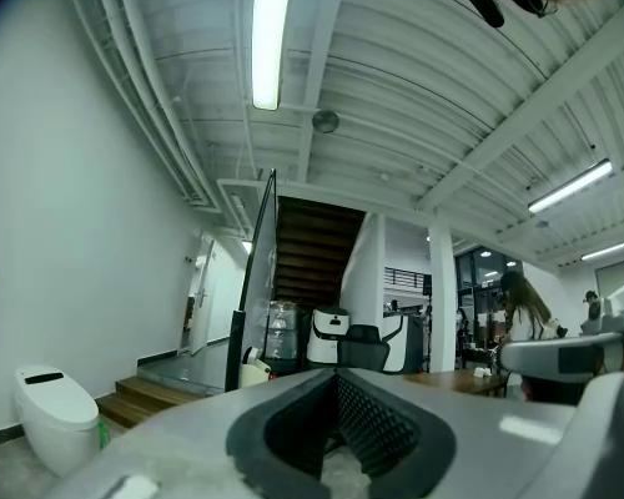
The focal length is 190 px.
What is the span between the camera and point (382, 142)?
67.92 inches

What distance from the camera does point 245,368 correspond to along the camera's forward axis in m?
0.479

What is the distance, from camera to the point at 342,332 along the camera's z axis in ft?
8.123

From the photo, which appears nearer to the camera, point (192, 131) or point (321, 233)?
point (192, 131)

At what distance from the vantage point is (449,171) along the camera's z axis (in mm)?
1810

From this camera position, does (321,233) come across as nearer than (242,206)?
No

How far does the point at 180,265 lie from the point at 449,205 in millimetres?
4028

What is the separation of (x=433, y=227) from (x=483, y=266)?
574.8 cm

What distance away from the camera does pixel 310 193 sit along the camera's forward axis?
7.520ft

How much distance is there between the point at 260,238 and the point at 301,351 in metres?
2.477

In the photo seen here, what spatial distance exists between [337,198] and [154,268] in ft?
7.962

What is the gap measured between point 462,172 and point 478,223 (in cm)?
141.7

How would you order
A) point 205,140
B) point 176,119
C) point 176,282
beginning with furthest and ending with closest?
point 176,282 > point 205,140 > point 176,119

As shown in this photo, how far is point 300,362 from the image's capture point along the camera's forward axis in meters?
2.482

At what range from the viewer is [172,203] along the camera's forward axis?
2233 mm

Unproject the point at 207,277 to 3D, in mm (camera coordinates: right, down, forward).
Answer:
(-2014, 508, 3391)

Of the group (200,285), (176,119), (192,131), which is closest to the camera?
(176,119)

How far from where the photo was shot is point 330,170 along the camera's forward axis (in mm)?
2190

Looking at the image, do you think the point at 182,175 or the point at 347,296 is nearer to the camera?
the point at 182,175

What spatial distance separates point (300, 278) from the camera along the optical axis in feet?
11.322

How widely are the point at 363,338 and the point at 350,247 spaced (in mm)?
1691

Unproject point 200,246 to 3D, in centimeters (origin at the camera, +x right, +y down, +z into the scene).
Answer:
(-197.8, -8.6, 312.4)

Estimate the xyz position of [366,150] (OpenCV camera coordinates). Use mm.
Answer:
(553, -1054, 1843)
